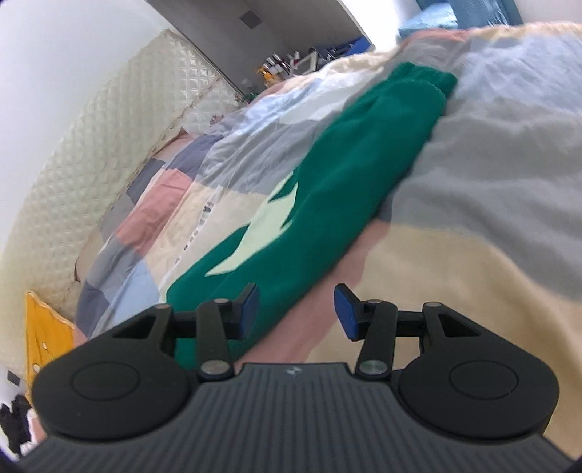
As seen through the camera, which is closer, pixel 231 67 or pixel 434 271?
pixel 434 271

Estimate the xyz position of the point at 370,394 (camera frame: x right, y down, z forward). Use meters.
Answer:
(0.016, 0.035, 0.047)

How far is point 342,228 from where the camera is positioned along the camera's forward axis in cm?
22.1

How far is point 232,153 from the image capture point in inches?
24.05

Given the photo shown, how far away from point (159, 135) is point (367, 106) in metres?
0.90

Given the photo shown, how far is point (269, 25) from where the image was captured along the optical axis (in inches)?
42.37

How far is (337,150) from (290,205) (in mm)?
83

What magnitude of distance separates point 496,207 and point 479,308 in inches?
2.64

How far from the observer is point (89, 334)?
0.55 meters

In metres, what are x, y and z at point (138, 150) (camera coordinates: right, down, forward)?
(-0.601, -0.284, 0.873)

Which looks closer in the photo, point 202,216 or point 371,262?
point 371,262

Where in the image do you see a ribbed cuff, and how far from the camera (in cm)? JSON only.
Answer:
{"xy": [429, 78], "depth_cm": 23.8}

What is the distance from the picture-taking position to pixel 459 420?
0.04m

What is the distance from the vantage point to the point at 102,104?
765 mm

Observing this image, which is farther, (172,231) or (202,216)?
(172,231)

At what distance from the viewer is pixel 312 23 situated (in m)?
0.96

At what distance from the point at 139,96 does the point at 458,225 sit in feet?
3.65

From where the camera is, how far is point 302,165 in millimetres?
316
